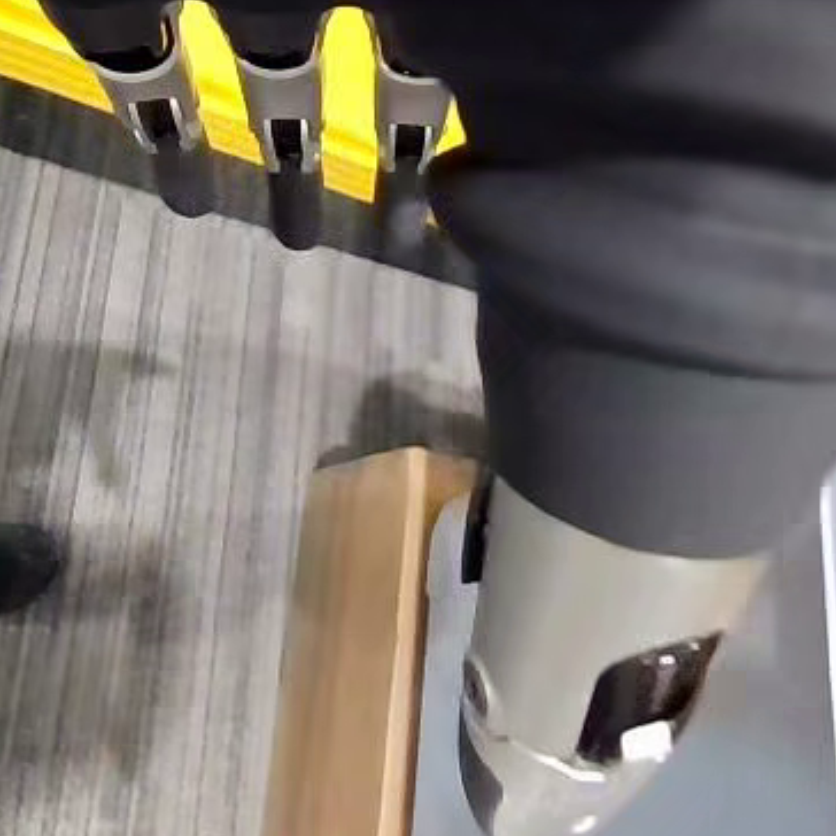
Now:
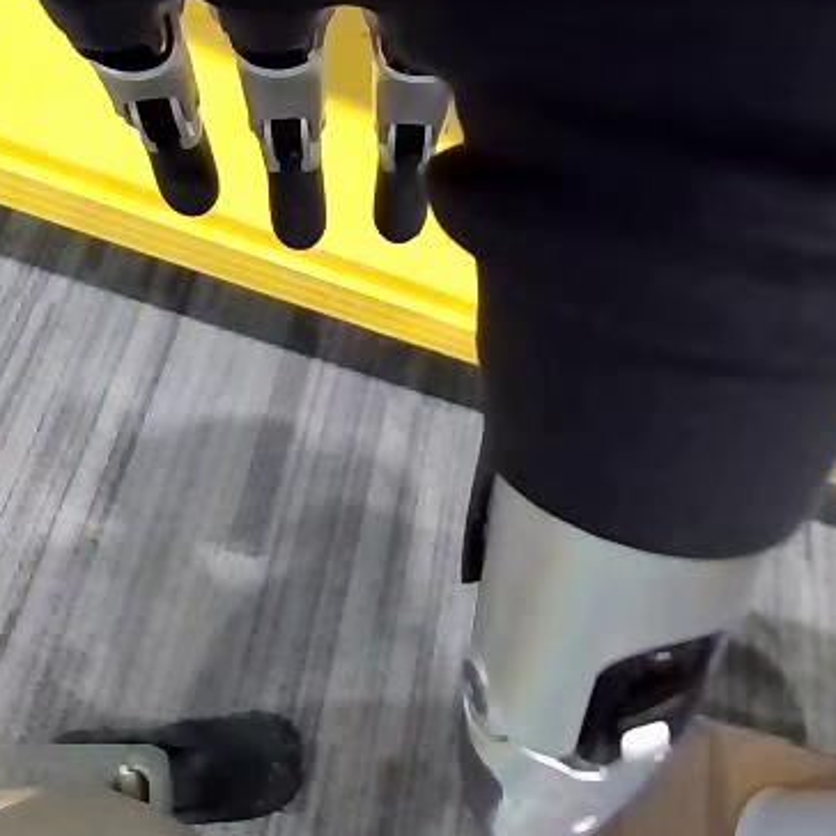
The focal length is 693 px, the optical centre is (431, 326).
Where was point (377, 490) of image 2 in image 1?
[123, 331]
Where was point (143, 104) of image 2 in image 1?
on the gripper
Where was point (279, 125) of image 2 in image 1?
on the gripper
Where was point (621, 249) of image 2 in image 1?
on the gripper
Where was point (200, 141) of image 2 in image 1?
on the gripper
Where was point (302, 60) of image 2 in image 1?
on the gripper
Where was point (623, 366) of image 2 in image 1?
on the gripper
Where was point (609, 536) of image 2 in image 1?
on the gripper
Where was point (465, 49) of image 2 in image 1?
on the gripper
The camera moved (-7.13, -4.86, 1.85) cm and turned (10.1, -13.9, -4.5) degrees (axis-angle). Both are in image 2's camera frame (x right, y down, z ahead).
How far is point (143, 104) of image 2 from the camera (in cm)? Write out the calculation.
In image 1: it moves with the camera, so can't triangulate
Depth by eye ≈ 13.8 cm
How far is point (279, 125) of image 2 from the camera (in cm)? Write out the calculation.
In image 1: it moves with the camera, so can't triangulate
Depth by eye ≈ 15.9 cm
